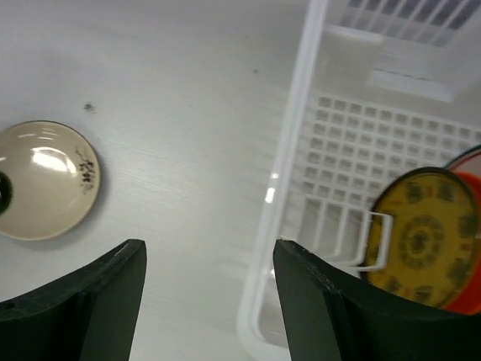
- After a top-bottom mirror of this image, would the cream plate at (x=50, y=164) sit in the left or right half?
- left
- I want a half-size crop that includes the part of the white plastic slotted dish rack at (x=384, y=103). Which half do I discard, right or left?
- left
